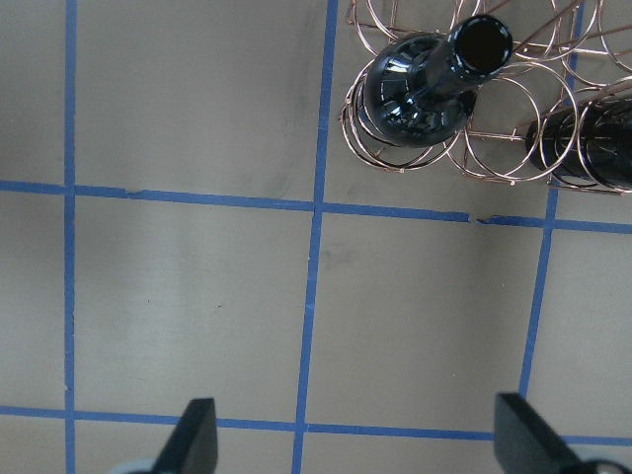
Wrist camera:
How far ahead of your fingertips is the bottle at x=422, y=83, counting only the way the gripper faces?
Approx. 103 mm.
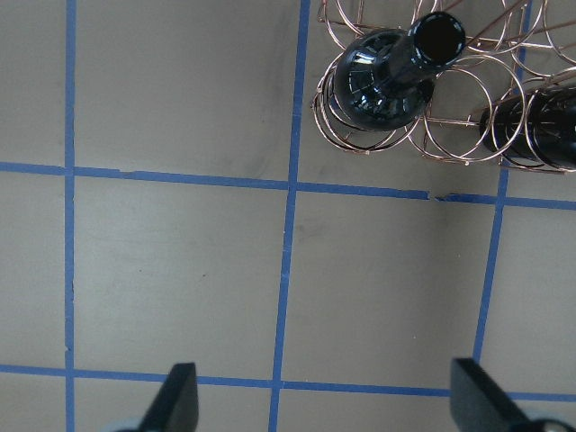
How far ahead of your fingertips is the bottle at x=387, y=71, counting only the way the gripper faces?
Approx. 105 mm.
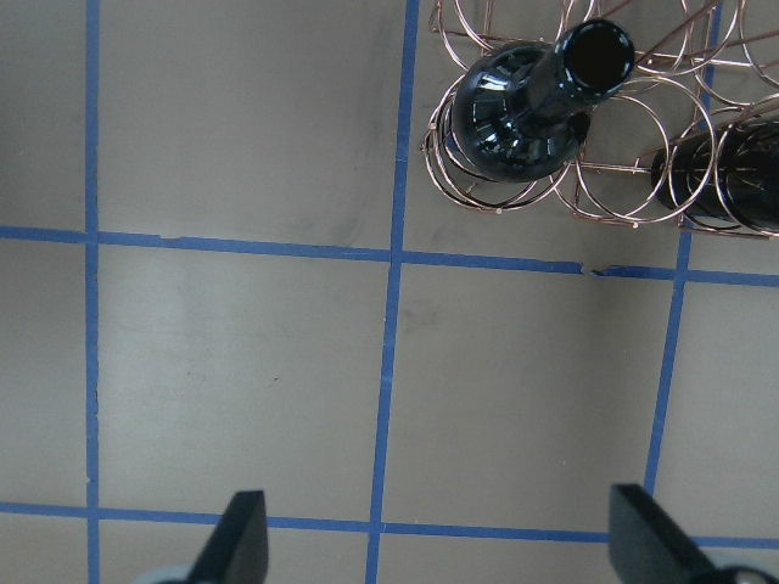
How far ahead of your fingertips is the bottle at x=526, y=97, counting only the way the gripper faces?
Approx. 100 mm.
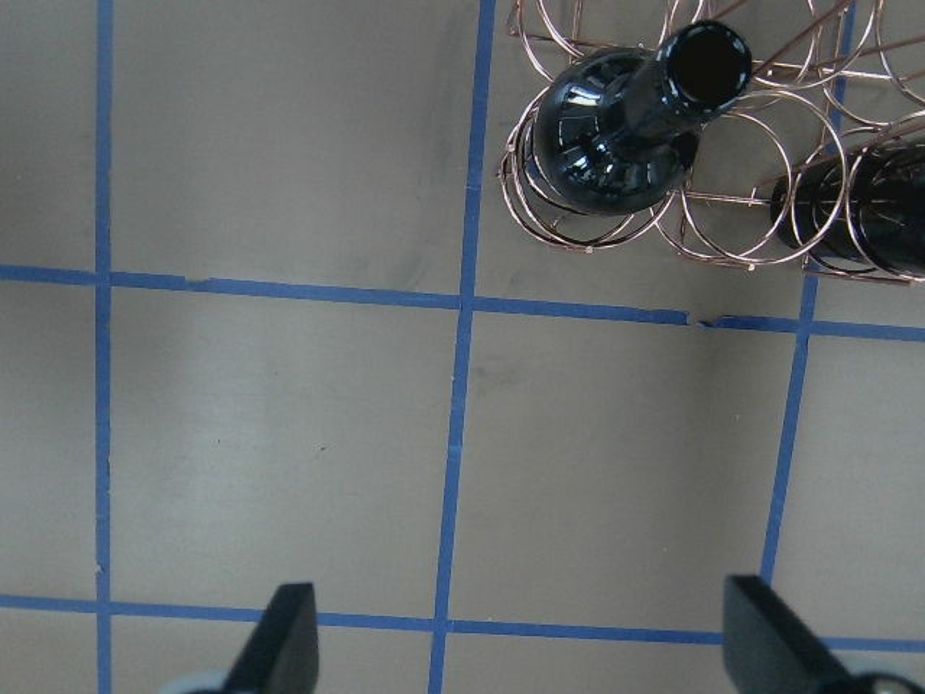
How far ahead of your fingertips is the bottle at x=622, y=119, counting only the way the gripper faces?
Approx. 99 mm.
